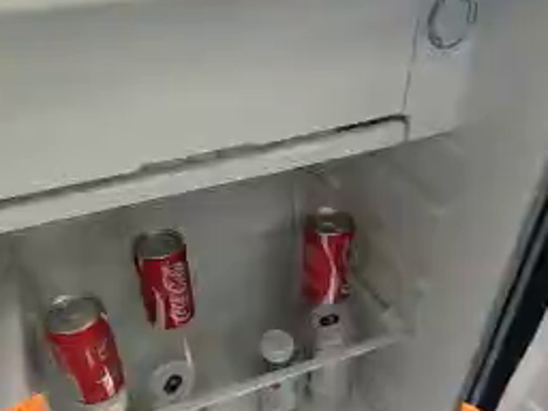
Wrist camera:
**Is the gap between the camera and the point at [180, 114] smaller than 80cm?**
Yep

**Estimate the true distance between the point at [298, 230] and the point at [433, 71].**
38.7cm

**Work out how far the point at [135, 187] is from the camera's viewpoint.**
35.7cm

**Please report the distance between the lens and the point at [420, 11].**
37.5cm

